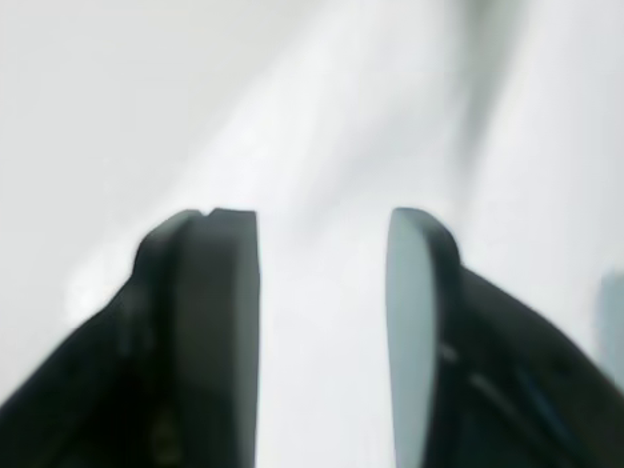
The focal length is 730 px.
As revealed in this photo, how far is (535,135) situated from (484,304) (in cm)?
10.5

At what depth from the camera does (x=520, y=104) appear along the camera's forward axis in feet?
0.616

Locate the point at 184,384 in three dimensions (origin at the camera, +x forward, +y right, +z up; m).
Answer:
(0.088, -0.015, -0.018)

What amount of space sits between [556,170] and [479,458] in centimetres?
11.0

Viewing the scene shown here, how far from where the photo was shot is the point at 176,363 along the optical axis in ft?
0.288

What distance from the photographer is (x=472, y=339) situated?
8.5 cm

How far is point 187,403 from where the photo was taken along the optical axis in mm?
89

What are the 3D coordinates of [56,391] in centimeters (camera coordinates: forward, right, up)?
(8.0, -2.8, -1.7)

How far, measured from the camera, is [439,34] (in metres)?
0.211

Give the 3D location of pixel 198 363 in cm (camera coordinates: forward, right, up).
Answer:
(8.9, -1.4, -1.6)

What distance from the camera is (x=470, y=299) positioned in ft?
0.297

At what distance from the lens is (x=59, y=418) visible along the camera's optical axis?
2.98 inches

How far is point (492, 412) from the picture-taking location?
0.261ft

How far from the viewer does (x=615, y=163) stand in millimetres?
165
